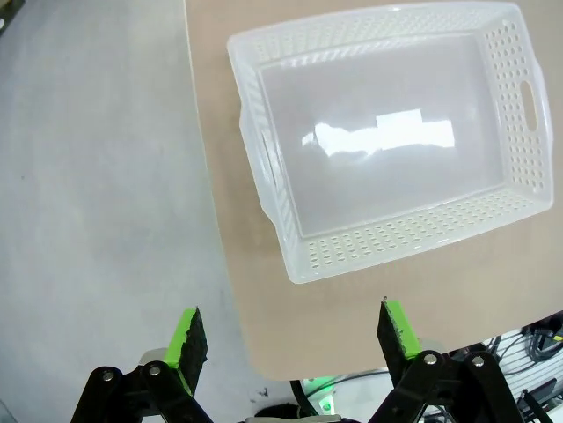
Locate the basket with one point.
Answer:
(264, 167)

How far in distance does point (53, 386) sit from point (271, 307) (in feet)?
7.230

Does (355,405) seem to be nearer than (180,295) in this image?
Yes

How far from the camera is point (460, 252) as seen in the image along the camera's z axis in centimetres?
33.6

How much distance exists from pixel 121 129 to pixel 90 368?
134.2 cm

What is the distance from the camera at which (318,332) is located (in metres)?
0.367

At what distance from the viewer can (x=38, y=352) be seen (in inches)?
57.56

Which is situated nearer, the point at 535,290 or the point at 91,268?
the point at 535,290

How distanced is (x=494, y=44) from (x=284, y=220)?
301mm

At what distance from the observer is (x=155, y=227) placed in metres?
1.231

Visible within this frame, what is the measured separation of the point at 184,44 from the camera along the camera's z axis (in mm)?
1050

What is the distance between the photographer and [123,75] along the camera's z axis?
1.076 meters

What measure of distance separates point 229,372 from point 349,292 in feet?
4.240

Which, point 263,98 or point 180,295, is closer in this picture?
point 263,98

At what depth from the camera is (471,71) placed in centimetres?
28.6

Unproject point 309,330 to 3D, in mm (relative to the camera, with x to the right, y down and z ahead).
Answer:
(34, 137, 367)

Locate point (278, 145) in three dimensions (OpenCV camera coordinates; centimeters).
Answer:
(-0.3, -7.0, 31.4)

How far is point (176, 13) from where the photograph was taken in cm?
101.6
